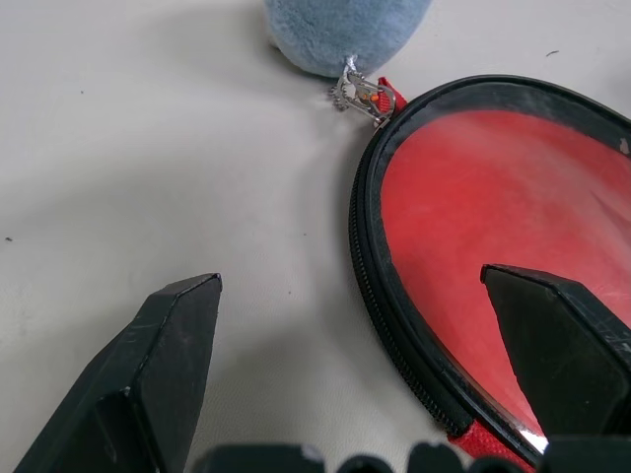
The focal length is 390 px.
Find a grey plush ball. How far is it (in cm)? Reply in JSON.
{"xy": [316, 33], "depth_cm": 15.1}
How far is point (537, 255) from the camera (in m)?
0.150
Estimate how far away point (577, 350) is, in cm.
6.8
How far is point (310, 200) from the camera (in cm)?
15.0
